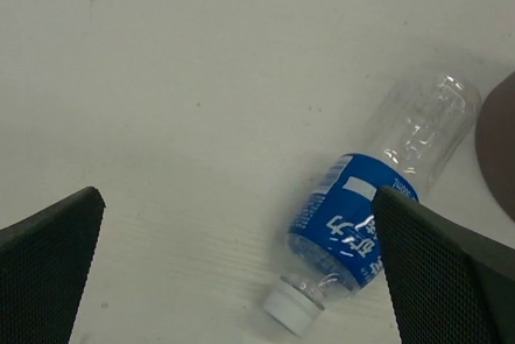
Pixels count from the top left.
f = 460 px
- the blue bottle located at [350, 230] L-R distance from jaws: Right by 2.5 in
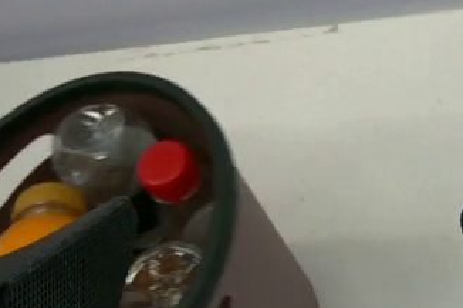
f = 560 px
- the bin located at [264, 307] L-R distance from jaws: Left by 0.8 in
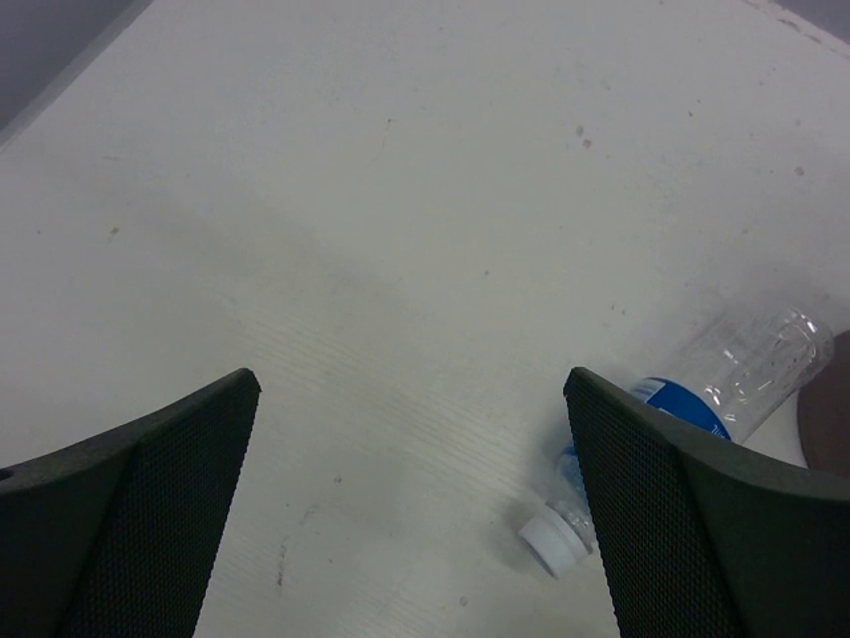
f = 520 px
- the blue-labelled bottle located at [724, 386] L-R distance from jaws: Right by 7.8 in
